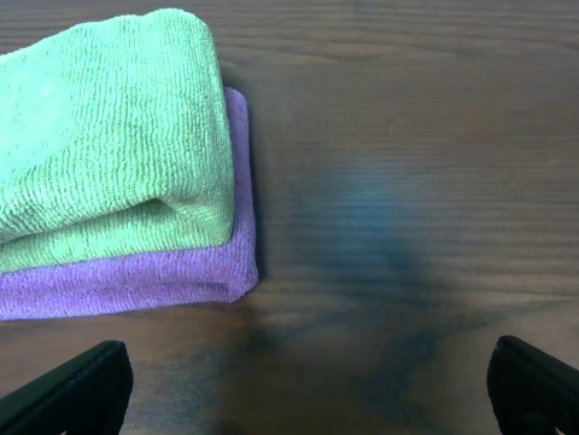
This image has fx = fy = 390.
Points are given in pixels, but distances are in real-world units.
(1) How far would I have to move to get from point (235, 291) to point (47, 364) in a straight line?
Solution: 3.6 inches.
(2) depth of point (47, 364)
Solution: 7.1 inches.
(3) How much extra distance from the camera does point (244, 77) have compared with point (317, 271)?
Solution: 3.0 inches.
(4) How much distance separates the camera from point (396, 71)?
Solution: 10.6 inches.
